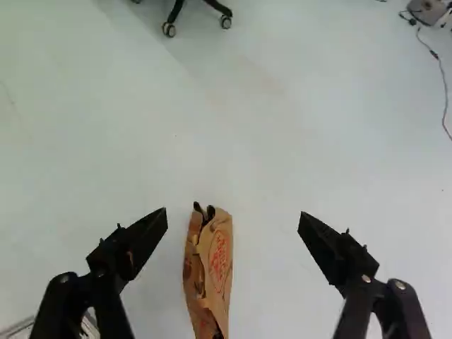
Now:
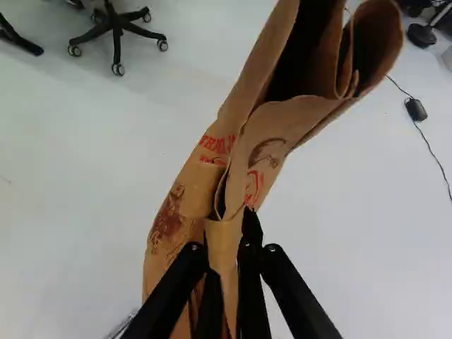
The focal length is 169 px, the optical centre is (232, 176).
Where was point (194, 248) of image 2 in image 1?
moved
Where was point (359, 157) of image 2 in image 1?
[393, 229]
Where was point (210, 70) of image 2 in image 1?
[265, 66]
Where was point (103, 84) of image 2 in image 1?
[148, 39]
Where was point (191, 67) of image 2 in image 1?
[245, 55]
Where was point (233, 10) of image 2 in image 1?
[316, 13]
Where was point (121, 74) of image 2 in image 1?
[171, 36]
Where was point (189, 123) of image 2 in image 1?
[218, 114]
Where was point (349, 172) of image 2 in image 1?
[375, 243]
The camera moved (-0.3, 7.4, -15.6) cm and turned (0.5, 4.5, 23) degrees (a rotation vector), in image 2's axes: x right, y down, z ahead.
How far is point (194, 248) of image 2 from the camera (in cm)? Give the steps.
In image 1: it moved, so can't triangulate
Estimated depth ≈ 12.5 cm
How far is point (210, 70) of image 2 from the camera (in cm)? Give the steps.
In image 1: (265, 66)
Lens distortion: small
Without the rotation = (265, 66) rotated by (-0.5, -4.5, -23) degrees = (207, 67)
Disparity in x = 207 − 210 = -3 px, too small to triangulate
Estimated depth ≈ 123.6 cm
